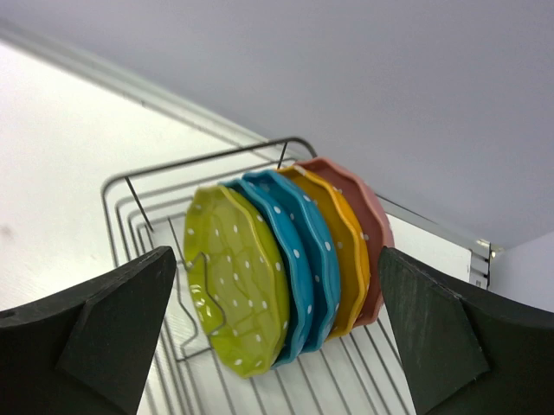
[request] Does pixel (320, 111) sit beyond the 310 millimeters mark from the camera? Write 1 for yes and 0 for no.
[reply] 1
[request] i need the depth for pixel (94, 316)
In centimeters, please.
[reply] approximately 9 centimeters
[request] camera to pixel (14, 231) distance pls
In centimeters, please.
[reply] approximately 42 centimeters
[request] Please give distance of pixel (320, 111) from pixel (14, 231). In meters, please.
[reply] approximately 0.42 meters
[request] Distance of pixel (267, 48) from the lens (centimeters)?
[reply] approximately 42 centimeters
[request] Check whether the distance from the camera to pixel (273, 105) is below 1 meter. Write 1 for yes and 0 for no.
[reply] 1
